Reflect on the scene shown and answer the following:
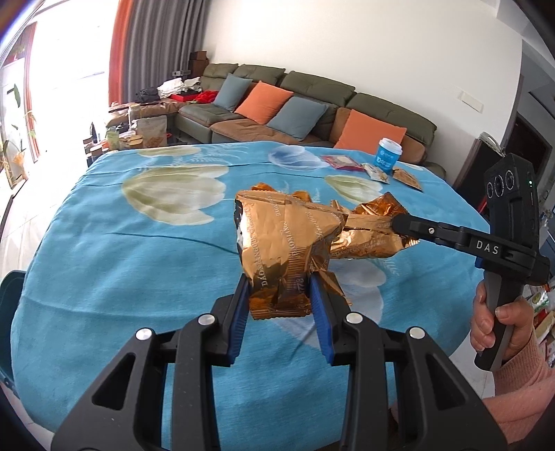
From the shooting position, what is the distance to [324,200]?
0.303m

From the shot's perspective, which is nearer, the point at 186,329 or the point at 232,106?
the point at 186,329

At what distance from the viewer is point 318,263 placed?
12.2 centimetres

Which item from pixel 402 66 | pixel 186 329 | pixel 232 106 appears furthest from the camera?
pixel 232 106

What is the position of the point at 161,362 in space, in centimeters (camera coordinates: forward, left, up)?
(6.1, 4.6, -5.3)

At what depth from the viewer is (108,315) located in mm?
119

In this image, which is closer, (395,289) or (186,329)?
(186,329)

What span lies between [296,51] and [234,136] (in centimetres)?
126.2

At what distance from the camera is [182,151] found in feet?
1.133

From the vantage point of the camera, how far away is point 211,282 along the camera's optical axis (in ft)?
0.566

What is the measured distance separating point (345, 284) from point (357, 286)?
0.53 inches

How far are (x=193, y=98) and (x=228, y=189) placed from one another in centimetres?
246.6

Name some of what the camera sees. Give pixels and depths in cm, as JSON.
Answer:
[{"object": "crumpled gold foil wrapper", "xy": [284, 243], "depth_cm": 11.9}, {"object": "blue paper cup", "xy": [389, 156], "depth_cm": 42.8}, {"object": "red snack packet", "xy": [342, 162], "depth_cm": 42.2}, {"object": "sofa", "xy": [324, 87], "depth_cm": 150.9}, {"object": "blue flowered tablecloth", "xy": [121, 263], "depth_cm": 15.8}]

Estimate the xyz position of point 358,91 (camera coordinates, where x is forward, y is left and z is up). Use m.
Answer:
(1.471, -0.667, 1.126)

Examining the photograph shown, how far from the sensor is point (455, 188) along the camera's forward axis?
1.112 meters

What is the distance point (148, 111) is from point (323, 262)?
227.7 cm

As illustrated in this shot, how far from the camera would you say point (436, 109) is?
1.121 m

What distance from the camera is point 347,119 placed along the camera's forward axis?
52.41 inches
